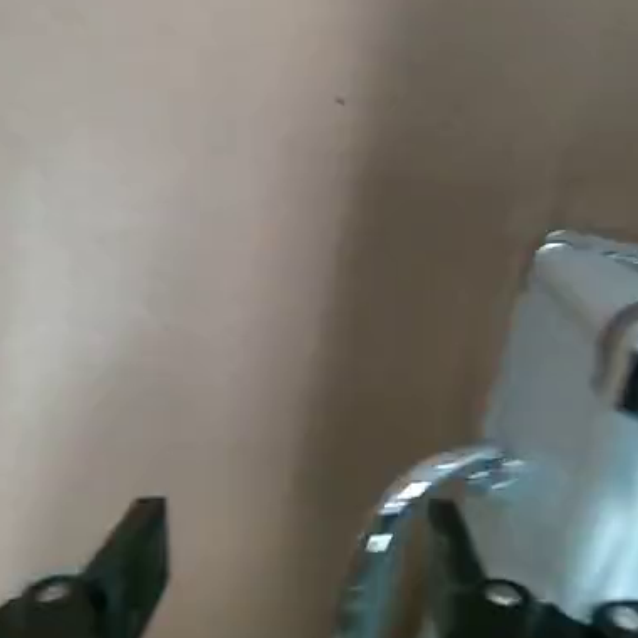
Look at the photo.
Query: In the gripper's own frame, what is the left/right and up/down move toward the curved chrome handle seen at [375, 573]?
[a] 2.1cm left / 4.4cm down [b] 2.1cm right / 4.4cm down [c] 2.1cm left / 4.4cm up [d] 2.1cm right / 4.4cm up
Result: b
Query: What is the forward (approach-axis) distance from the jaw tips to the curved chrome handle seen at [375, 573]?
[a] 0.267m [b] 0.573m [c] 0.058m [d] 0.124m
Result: c
